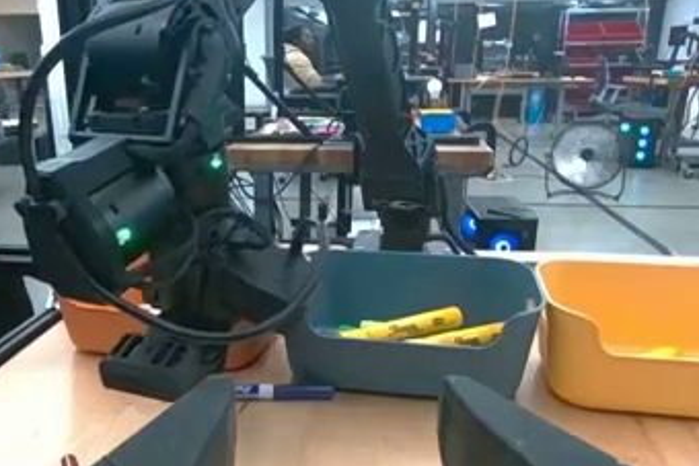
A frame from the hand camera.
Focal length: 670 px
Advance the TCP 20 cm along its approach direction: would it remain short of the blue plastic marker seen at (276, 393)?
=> yes
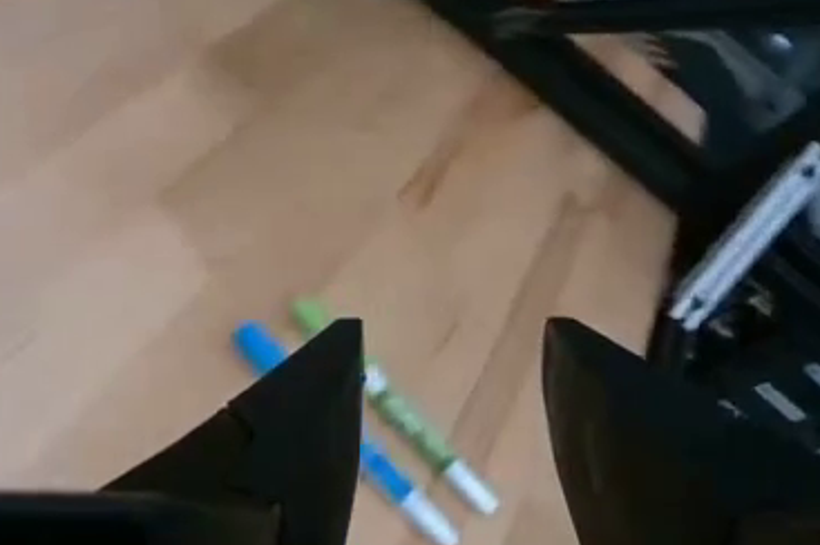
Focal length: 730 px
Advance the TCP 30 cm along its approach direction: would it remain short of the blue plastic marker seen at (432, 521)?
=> no
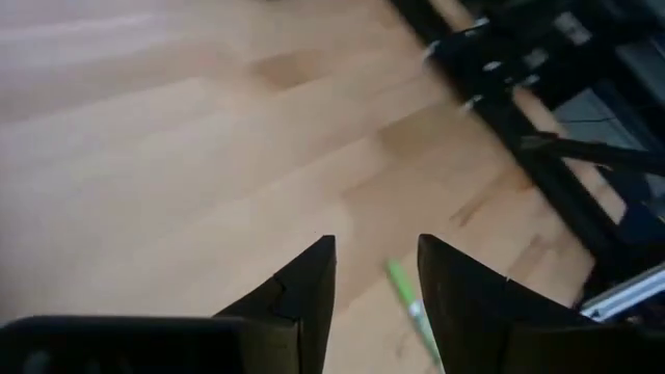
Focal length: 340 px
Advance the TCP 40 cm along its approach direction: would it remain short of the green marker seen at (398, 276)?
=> no
